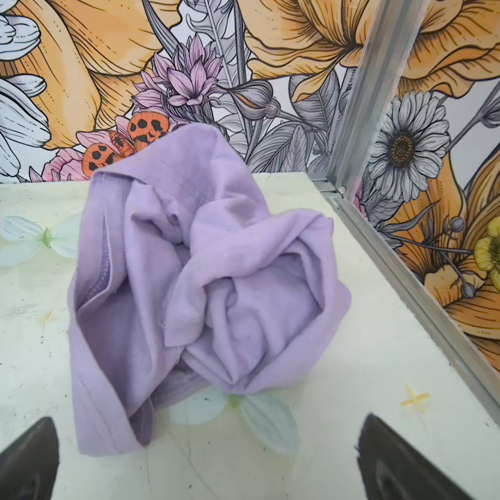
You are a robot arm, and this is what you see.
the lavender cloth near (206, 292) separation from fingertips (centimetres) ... 8
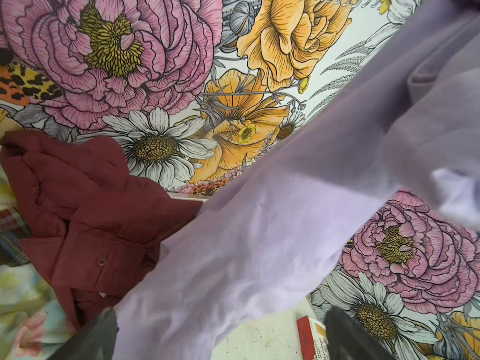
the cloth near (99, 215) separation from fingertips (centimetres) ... 28
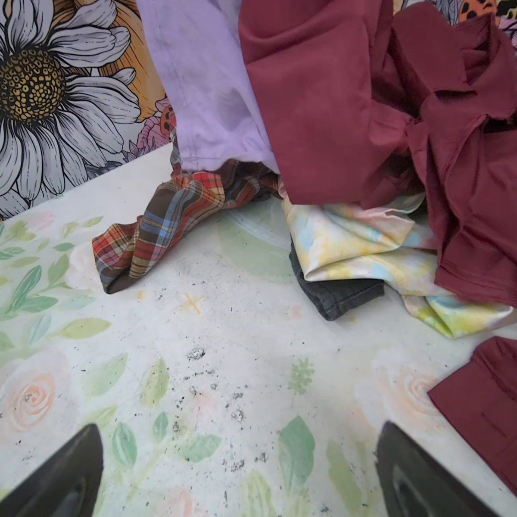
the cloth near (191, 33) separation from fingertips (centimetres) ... 26
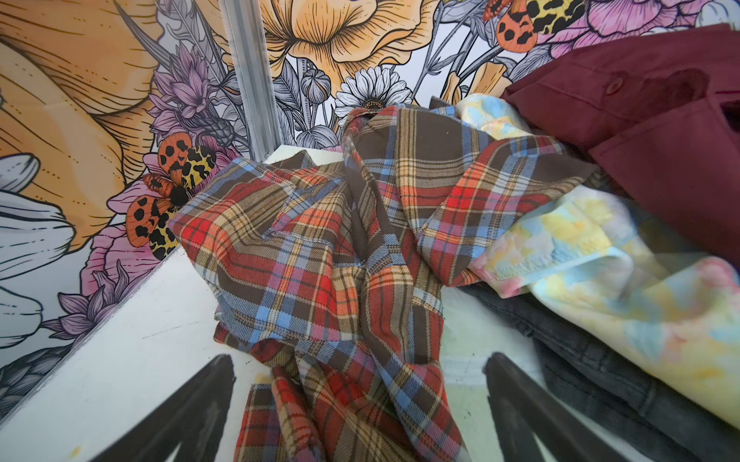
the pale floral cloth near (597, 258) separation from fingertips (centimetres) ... 14
